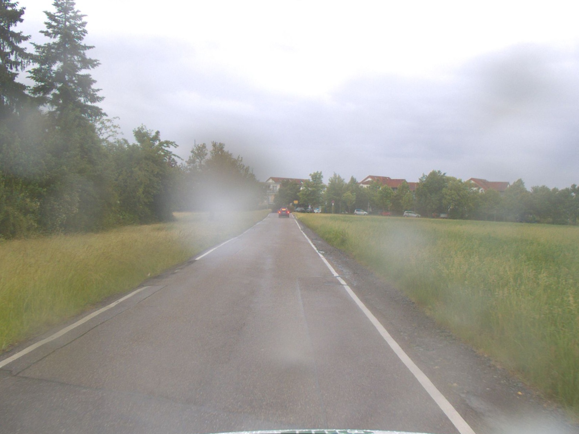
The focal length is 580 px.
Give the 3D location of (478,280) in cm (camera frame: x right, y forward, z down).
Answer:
(304, 936, 97)

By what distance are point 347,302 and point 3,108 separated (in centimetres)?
2811

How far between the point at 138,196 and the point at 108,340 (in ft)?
133

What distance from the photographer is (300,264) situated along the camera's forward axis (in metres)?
17.3

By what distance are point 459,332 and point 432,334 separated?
1.17 feet

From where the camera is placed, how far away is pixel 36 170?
2957cm

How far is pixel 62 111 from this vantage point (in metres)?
35.3

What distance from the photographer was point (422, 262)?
12.4 meters

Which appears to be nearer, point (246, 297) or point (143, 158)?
point (246, 297)

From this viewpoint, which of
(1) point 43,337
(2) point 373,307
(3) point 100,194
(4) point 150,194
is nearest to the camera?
(1) point 43,337

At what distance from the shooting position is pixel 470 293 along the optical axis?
9.30m

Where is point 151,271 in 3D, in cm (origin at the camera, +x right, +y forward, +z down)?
(-354, 1501, 132)

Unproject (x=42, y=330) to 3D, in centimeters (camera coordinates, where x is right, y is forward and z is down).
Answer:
(-335, 798, 147)

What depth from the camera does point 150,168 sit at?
155 ft

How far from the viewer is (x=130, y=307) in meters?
9.53

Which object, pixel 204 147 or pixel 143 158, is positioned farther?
pixel 204 147

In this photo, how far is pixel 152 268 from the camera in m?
15.3

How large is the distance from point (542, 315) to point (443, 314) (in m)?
2.23

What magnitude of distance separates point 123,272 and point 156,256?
2.01 metres

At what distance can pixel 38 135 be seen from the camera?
96.6 ft

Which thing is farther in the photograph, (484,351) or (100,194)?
(100,194)

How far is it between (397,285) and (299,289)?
2.22 metres

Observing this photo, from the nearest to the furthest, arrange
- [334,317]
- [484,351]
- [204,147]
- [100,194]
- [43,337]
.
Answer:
[484,351] → [43,337] → [334,317] → [100,194] → [204,147]
